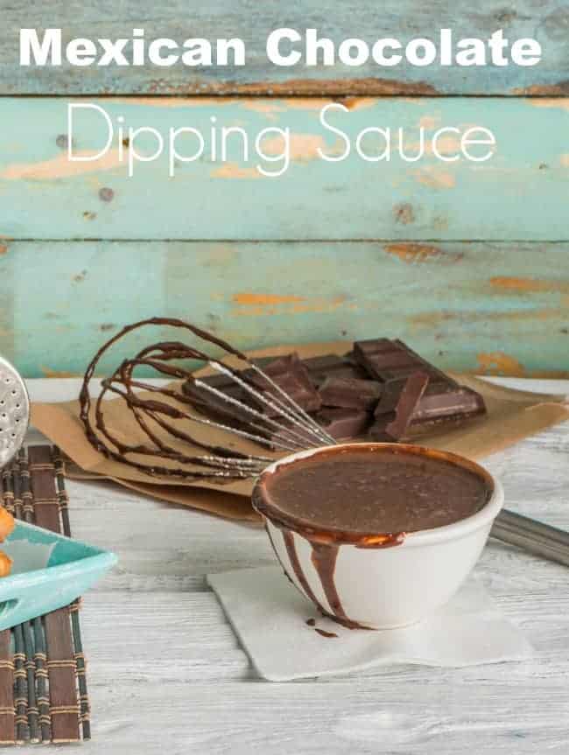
Of the two, the chocolate-covered whisk seen at (174, 407) and the chocolate sauce seen at (363, 504), the farther is the chocolate-covered whisk.
Of the two, the broken chocolate piece seen at (393, 360) and the white napkin, the farther is the broken chocolate piece.
A grasp on the chocolate-covered whisk seen at (174, 407) requires a jaw opening of about 7.5 cm.
Width-wise, the chocolate sauce seen at (363, 504) comes in at 8.9 cm.
